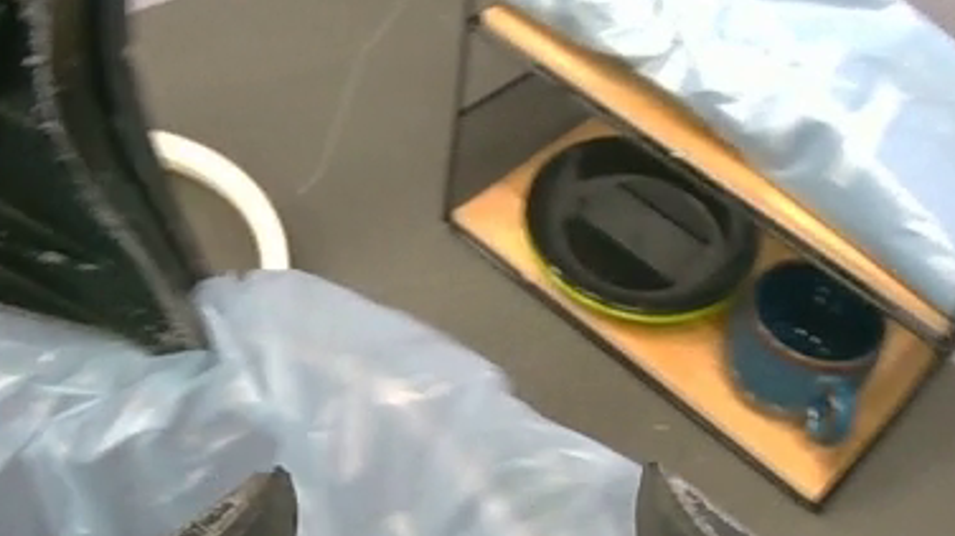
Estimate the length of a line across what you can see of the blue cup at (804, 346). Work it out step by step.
True span ≈ 7.8 cm
Edges: (735, 307), (864, 380)
Span in pixels = √((864 − 735)² + (380 − 307)²) = 148 px
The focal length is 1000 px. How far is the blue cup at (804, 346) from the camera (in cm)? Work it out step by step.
Distance from the camera = focal length × true span ÷ span in pixels = 1000 × 7.8 ÷ 148 = 52.7 cm
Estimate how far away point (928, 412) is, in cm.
60.8
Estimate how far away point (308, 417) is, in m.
0.25
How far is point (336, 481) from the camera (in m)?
0.25
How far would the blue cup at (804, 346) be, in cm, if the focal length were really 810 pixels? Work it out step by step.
Distance from the camera = focal length × true span ÷ span in pixels = 810 × 7.8 ÷ 148 = 42.7 cm
